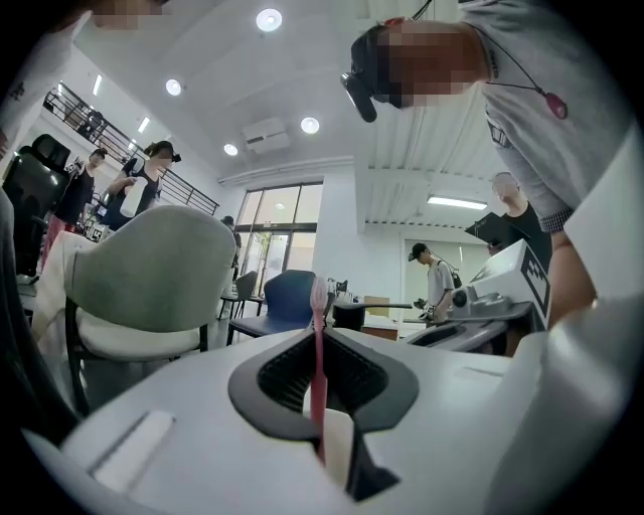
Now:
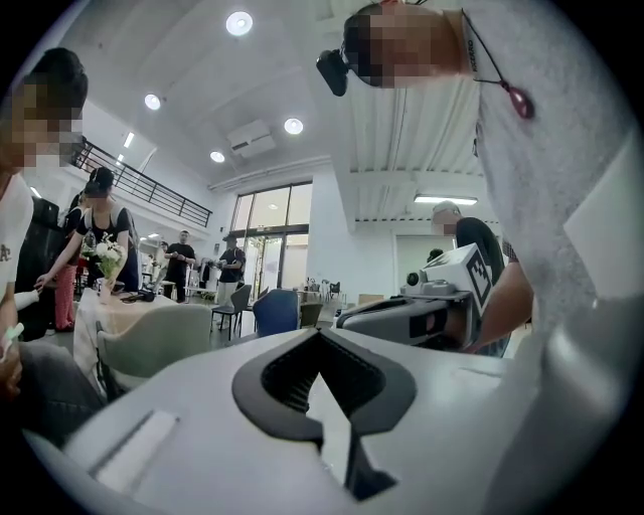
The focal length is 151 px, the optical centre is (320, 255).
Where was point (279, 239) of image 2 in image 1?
[285, 237]
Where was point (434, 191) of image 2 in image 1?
[446, 193]
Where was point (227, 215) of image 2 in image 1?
[234, 210]
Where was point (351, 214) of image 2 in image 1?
[362, 214]
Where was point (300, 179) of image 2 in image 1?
[311, 179]
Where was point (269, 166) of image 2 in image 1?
[281, 164]
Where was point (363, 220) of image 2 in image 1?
[373, 222]
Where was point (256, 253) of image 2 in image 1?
[260, 250]
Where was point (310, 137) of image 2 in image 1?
[325, 137]
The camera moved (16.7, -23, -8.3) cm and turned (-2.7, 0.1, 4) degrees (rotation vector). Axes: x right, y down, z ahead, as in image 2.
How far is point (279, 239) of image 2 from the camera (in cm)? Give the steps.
In image 1: (285, 237)
Lens distortion: small
Without the rotation = (285, 237) rotated by (2.7, -0.1, -4) degrees = (283, 232)
Parallax in y = 232 - 239 = -7 px, too small to triangulate
Depth: about 493.8 cm
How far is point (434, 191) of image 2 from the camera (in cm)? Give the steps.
In image 1: (446, 193)
Lens distortion: too large to triangulate
Depth: about 233.2 cm
